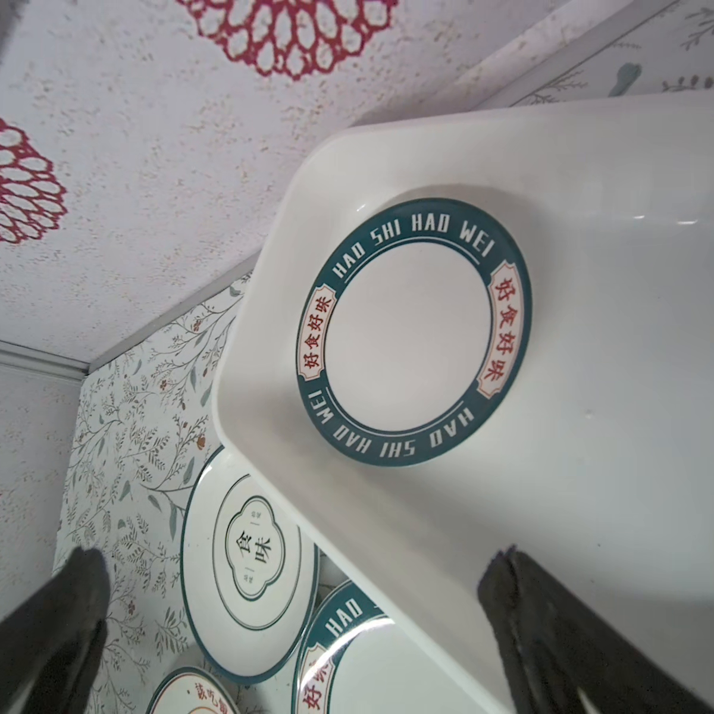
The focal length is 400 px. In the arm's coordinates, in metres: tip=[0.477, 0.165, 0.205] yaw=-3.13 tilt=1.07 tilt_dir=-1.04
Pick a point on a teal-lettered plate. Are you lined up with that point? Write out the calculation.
Teal-lettered plate: pixel (363, 670)
Spot straight below the gripper: (534, 555)
Gap right in the image ≈ -0.120 m
Gap up in the image ≈ -0.071 m
Image right, in the arm's axes = (cos(yaw), sin(yaw)) = (cos(-3.13), sin(-3.13)) = (-1.000, -0.012)
Image up, in the arm's axes = (-sin(yaw), cos(yaw)) = (0.012, -1.000)
Move = gap right · image right + gap up · image up = -0.120 · (-1.000, -0.012) + (-0.071) · (0.012, -1.000) = (0.119, 0.072) m
Target = tip + move = (0.477, 0.165) + (0.119, 0.072) = (0.596, 0.237) m
Distance to move = √(0.119² + 0.072²) = 0.139 m
Lined up (within 0.02 m)? 0.139 ≥ 0.02, so no
